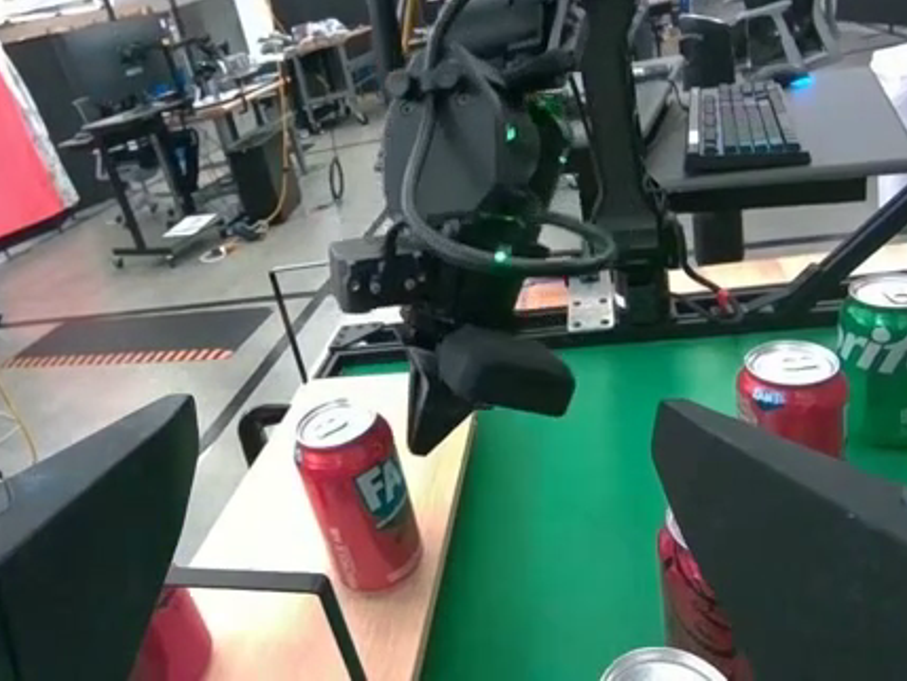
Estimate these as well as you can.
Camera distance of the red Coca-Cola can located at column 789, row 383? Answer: 0.436 m.
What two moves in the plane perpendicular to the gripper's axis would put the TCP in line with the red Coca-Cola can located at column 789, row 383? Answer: Right by 0.261 m, down by 0.140 m.
